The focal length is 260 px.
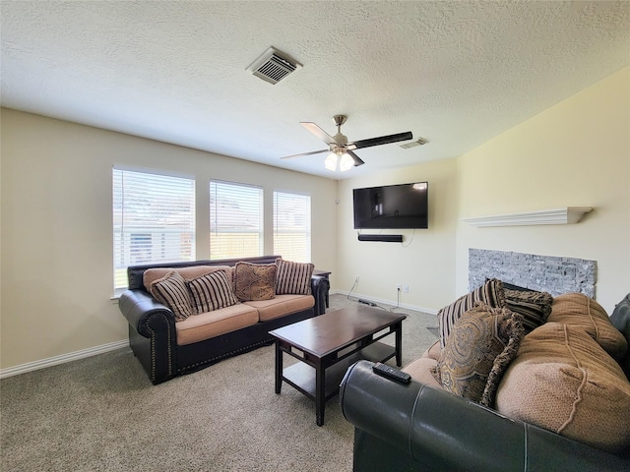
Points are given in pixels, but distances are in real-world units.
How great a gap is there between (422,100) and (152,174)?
318cm

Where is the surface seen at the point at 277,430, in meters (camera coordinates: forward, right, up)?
(1.76, -0.26, -1.31)

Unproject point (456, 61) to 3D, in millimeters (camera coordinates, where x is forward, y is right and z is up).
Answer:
(1737, 944, 1167)

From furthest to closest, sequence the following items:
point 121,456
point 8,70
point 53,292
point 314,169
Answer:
point 314,169 > point 53,292 > point 8,70 > point 121,456

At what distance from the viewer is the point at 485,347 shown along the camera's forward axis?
106 cm

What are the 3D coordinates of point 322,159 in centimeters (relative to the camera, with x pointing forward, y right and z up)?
(400, 11, 117)

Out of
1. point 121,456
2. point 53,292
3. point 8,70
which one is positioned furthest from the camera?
point 53,292

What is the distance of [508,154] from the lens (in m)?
2.86

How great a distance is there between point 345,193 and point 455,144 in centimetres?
247

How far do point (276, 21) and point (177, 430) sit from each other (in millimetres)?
2611

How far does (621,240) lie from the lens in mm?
1810

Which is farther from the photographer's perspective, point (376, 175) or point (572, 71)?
point (376, 175)

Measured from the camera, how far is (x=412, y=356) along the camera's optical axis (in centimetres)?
274

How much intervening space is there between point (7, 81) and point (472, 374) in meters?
3.58

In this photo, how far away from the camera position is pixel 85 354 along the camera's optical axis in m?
2.77

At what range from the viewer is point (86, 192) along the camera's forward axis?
2.81 metres

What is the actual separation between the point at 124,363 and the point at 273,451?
6.44 ft

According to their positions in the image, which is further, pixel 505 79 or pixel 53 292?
pixel 53 292

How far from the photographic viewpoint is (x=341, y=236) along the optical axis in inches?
221

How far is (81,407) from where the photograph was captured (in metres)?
1.97

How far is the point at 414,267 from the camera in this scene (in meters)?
4.46

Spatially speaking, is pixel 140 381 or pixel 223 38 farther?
pixel 140 381

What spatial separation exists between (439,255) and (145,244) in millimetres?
4232
